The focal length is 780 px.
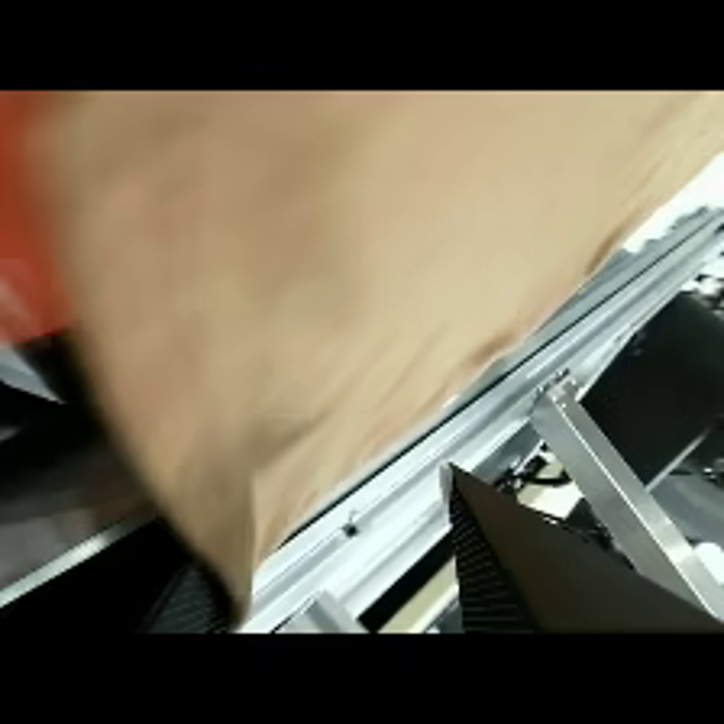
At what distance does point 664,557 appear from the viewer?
0.346 m

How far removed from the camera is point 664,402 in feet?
1.636

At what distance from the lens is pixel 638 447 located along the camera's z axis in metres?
0.512

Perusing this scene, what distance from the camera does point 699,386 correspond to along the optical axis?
487 millimetres

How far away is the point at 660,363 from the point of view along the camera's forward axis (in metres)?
0.496

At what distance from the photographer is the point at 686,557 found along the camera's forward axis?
34.6 cm

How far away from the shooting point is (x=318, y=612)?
0.269 metres

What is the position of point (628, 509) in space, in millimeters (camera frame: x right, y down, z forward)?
(133, 62, 354)

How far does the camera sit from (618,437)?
518 millimetres

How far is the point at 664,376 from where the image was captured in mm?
496
